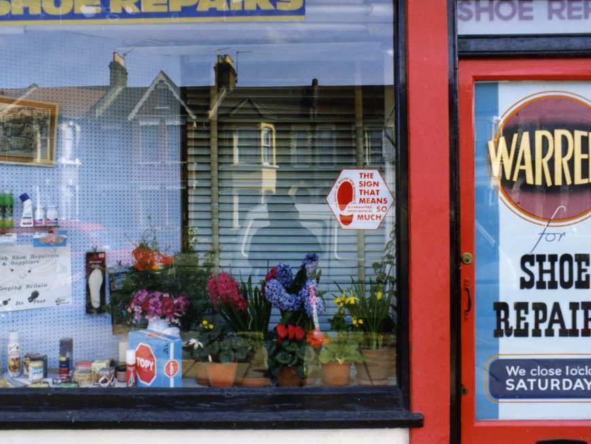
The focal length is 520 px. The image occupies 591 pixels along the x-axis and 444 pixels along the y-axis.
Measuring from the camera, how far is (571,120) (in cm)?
299

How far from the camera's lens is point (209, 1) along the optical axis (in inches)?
123

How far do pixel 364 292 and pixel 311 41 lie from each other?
171cm

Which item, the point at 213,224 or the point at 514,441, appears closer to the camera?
the point at 514,441

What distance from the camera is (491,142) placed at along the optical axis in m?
2.99

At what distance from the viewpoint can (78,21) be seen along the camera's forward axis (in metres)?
3.20

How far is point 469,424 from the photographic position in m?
2.90

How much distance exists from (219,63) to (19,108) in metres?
1.45

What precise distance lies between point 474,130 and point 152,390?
2.36 metres

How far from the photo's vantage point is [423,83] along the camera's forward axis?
282 cm

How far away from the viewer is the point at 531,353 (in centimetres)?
298

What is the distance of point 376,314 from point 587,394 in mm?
1233

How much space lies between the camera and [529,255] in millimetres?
2988

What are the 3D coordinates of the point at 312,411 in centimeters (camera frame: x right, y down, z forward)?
(9, 103, 287)

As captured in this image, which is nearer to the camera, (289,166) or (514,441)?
(514,441)

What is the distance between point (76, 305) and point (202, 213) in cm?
109

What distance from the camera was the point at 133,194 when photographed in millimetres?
3827

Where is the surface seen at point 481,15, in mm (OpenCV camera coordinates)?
(1035, -1149, 2920)

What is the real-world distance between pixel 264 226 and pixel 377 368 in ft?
4.43

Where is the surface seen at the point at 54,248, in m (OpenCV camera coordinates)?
(-1.69, 0.18, 3.66)

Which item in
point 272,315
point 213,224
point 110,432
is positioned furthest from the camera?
point 213,224

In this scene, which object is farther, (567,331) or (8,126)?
(8,126)

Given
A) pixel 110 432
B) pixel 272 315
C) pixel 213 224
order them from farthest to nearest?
pixel 213 224 → pixel 272 315 → pixel 110 432
